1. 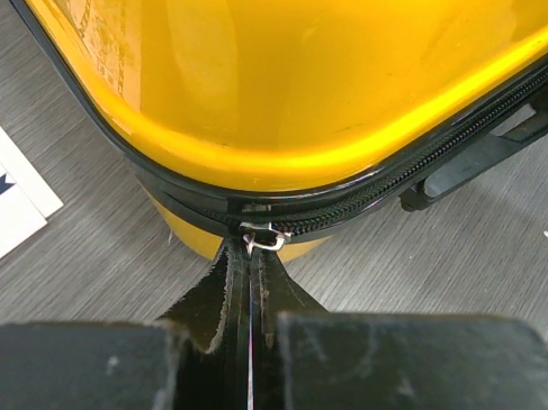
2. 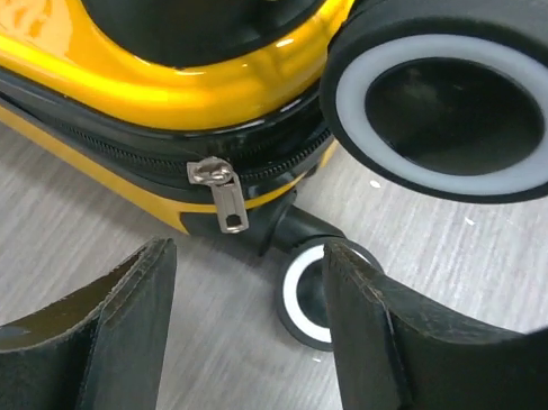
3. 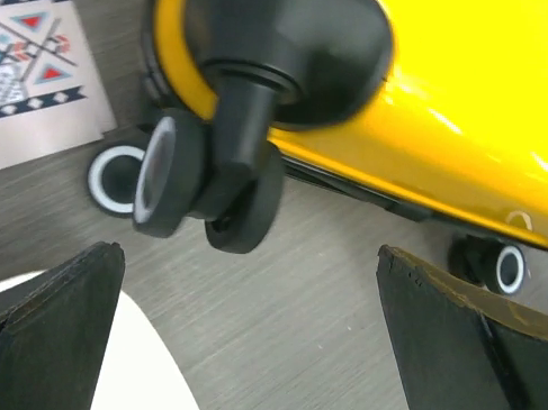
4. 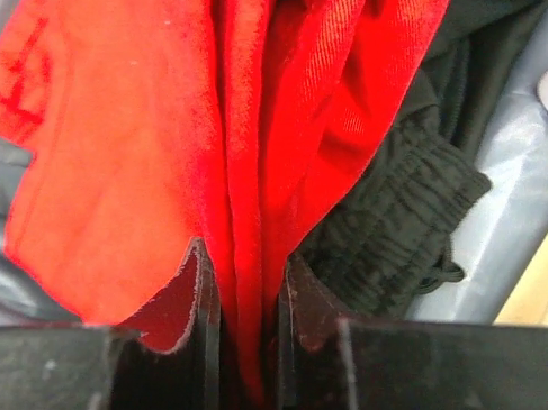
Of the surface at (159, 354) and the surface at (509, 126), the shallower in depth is the surface at (159, 354).
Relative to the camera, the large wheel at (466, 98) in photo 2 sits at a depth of 0.078 meters.
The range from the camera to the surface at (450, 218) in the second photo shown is 0.275 meters.
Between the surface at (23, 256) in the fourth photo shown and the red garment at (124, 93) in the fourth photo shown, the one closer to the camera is the red garment at (124, 93) in the fourth photo shown.
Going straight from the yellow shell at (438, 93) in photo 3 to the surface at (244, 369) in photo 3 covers 0.285 meters.
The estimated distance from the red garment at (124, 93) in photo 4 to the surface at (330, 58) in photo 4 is 0.122 meters.
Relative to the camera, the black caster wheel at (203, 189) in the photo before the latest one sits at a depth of 0.176 meters.
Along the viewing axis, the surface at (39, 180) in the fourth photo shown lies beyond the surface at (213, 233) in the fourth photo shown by 0.103 meters.
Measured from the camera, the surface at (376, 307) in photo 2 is 0.090 meters away.
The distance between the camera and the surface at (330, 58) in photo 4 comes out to 0.095 meters.
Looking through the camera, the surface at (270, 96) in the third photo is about 0.170 meters away.
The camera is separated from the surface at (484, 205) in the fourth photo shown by 0.209 meters.
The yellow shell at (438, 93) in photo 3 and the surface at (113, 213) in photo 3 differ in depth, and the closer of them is the yellow shell at (438, 93) in photo 3.
